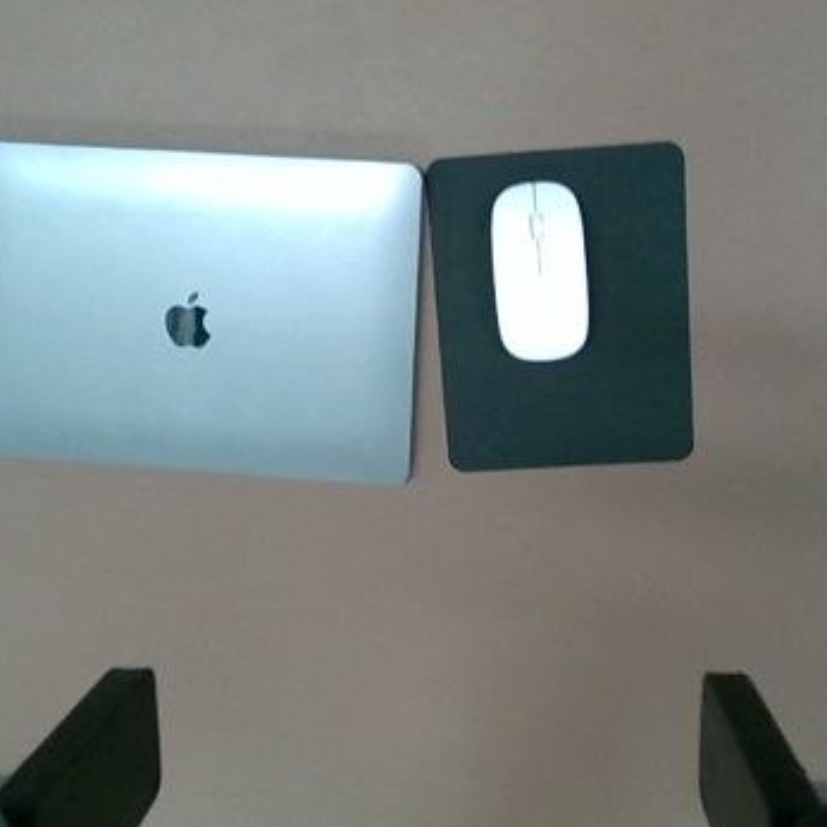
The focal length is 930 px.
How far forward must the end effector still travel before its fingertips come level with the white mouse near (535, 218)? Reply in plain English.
The white mouse near (535, 218): 42.6 centimetres.
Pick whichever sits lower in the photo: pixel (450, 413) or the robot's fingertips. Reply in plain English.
The robot's fingertips are lower in the photo.
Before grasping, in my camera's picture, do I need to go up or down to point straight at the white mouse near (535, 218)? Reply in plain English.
Looks like up.
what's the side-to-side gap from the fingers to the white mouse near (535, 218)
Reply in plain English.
4.0 centimetres right or so.
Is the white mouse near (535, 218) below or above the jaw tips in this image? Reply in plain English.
The white mouse near (535, 218) appears above the jaw tips in the image.
